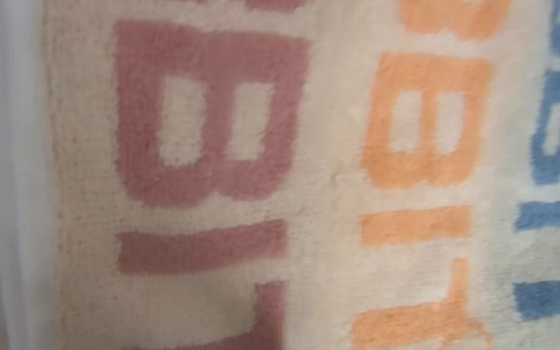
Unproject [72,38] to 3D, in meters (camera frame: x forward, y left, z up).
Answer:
(0.073, 0.042, 0.026)

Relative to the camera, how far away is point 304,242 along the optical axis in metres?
0.104

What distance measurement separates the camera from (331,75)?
9.3 centimetres

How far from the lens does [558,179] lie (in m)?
0.131

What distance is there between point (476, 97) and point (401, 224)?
37 millimetres

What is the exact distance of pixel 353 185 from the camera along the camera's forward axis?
0.105m

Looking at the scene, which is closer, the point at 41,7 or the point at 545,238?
the point at 41,7

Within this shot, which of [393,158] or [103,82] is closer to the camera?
[103,82]

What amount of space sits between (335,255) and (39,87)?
81mm

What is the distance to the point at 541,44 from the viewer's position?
0.377ft

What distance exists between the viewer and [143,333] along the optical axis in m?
0.090

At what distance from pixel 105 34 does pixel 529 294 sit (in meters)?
0.156

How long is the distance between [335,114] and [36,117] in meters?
0.067

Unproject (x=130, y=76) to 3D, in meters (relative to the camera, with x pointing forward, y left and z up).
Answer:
(0.079, 0.032, 0.020)

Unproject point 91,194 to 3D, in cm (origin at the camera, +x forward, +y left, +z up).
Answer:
(8.0, 4.1, -0.4)

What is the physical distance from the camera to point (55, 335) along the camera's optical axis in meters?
0.081

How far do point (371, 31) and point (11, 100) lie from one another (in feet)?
0.260

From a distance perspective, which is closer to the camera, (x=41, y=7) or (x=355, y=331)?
(x=41, y=7)

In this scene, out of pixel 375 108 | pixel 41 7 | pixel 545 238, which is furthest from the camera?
pixel 545 238

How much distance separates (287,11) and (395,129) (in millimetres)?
40

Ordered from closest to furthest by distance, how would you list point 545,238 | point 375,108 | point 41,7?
point 41,7, point 375,108, point 545,238

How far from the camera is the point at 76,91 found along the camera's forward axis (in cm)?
7.5

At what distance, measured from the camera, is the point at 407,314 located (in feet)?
0.404
